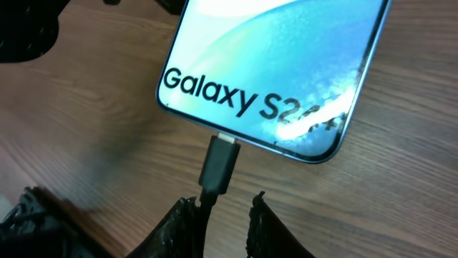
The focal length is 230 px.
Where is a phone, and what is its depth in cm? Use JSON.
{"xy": [265, 71], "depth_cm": 8.2}
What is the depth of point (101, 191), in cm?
37.4
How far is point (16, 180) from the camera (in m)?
0.475
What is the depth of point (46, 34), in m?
0.160
